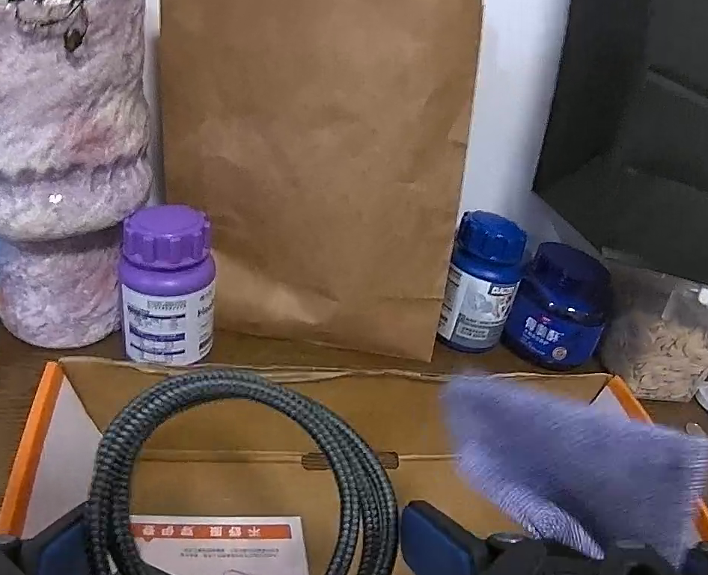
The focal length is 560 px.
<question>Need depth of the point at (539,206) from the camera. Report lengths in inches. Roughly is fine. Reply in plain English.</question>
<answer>The camera sees the point at (539,206) at a depth of 18 in.</answer>
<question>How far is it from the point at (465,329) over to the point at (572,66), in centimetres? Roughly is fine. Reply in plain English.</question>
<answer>The vector from the point at (465,329) to the point at (572,66) has a length of 22 cm.</answer>
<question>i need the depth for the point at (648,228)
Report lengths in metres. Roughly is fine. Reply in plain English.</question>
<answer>The point at (648,228) has a depth from the camera of 0.34 m.</answer>
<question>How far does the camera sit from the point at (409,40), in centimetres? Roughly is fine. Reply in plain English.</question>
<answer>Relative to the camera, the point at (409,40) sits at a depth of 32 cm.</answer>
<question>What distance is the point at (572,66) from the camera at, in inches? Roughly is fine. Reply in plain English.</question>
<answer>From where the picture was taken, the point at (572,66) is about 15 in away.</answer>
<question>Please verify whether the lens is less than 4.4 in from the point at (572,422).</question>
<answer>no</answer>
